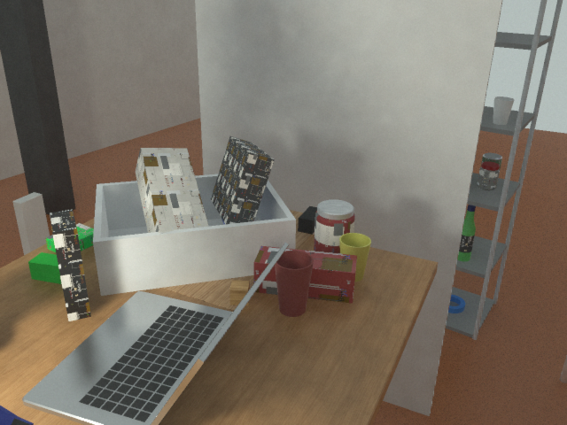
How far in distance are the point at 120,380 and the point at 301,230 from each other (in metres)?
0.614

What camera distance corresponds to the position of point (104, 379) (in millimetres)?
840

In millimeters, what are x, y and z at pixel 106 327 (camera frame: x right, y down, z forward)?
(-314, 204, 960)

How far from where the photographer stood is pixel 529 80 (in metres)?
1.757

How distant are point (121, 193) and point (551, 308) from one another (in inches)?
78.45

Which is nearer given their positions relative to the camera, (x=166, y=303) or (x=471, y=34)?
(x=166, y=303)

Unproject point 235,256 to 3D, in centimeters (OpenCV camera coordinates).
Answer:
(-10.0, 9.0, 111.6)

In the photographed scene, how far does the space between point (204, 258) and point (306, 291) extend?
23.1cm

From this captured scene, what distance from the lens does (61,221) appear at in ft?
3.120

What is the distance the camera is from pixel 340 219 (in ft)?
3.755

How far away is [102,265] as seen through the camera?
3.419 ft

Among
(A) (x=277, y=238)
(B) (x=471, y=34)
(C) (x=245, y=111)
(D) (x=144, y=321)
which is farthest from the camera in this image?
(C) (x=245, y=111)

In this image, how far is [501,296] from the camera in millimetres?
2493

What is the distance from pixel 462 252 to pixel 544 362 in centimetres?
51.4

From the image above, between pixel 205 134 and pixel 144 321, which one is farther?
pixel 205 134

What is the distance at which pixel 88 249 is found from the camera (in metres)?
1.240

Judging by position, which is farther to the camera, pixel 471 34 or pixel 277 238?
pixel 471 34

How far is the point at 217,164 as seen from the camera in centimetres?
180.8

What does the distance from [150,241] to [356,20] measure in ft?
2.687

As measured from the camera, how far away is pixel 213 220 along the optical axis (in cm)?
138.1

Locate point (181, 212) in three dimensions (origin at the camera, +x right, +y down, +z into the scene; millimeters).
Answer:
(-208, -1, 1101)

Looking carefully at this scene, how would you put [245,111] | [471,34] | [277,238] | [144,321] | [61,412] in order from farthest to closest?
[245,111] > [471,34] > [277,238] > [144,321] > [61,412]

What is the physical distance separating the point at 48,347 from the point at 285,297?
0.419 meters
